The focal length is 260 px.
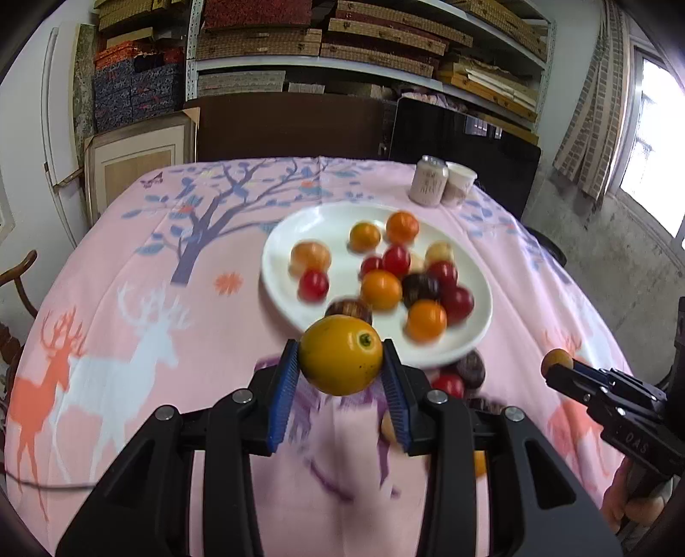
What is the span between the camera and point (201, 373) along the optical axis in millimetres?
192

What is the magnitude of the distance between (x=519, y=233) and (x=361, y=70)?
3.219ft

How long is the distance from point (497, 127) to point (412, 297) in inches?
52.50

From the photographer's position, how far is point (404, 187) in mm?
544

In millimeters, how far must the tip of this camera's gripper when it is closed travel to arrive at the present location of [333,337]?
30

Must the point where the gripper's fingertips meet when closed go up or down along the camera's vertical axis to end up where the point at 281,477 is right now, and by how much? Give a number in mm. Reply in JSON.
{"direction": "down", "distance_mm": 101}

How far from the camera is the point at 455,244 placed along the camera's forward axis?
33.4cm

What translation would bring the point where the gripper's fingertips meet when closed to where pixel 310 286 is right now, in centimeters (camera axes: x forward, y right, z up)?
(11.3, -2.6, 3.1)

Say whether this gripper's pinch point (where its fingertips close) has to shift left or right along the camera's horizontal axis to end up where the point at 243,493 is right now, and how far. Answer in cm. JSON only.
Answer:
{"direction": "left", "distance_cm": 2.0}

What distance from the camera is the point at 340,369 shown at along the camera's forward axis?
99 millimetres

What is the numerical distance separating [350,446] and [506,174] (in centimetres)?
156.2

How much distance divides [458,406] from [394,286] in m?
0.184

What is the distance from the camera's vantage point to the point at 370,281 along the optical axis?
247mm

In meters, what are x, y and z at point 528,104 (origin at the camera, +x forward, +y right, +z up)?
(0.970, 1.115, 1.044)

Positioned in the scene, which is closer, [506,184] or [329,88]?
[329,88]

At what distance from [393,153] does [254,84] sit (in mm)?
706

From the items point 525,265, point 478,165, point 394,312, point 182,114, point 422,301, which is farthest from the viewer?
point 478,165

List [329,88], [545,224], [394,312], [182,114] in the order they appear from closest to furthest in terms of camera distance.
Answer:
[394,312], [182,114], [329,88], [545,224]

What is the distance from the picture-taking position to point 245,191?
43.2 centimetres

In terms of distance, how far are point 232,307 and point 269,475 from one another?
0.535 ft

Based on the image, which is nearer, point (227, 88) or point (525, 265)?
point (525, 265)

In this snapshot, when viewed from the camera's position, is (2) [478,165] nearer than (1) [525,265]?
No

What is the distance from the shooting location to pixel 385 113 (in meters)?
1.015

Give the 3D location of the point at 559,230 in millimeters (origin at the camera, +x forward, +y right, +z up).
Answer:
(1164, 1344, 319)

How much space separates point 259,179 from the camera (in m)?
0.474

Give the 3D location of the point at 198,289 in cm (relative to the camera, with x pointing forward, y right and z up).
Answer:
(25.7, -15.2, -0.8)

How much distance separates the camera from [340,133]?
1046 mm
